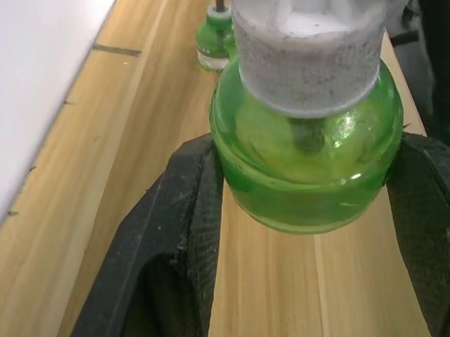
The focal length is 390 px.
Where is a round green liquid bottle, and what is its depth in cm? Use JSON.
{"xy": [307, 176], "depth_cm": 7.4}
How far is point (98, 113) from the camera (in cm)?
29.4
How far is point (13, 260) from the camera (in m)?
0.213
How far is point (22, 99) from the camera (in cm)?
25.4
